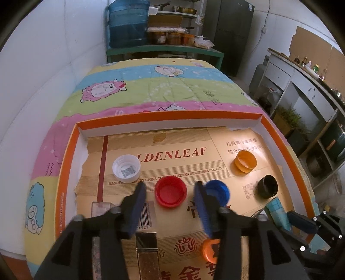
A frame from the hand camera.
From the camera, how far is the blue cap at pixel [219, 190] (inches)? 4.8 inches.
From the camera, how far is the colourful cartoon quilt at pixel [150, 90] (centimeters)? 25.7 centimeters.
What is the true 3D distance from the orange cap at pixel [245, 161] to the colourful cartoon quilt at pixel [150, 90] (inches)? 8.8 inches.
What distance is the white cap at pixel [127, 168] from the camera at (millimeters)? 132 millimeters.
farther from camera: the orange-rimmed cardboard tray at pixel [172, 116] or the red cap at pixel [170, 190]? The orange-rimmed cardboard tray.
